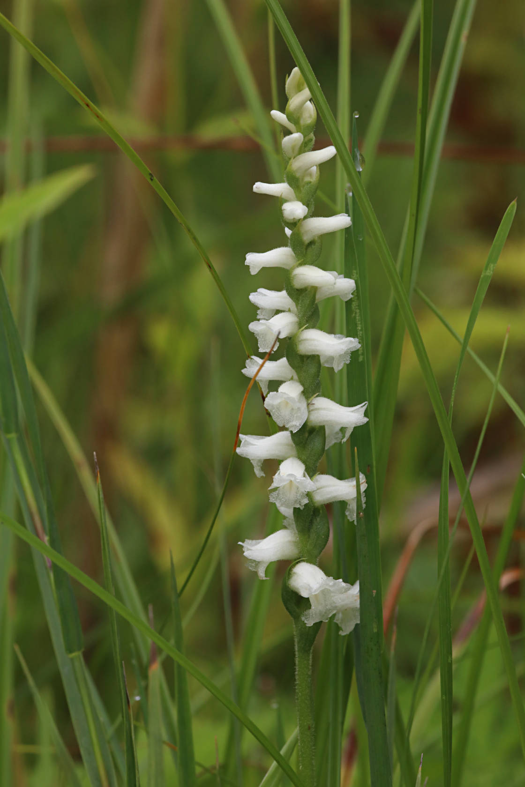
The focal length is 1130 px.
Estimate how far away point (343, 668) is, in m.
0.20
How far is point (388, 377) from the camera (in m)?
0.20
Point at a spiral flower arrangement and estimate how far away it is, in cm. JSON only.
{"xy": [303, 382], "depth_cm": 18.8}
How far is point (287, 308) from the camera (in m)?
0.19
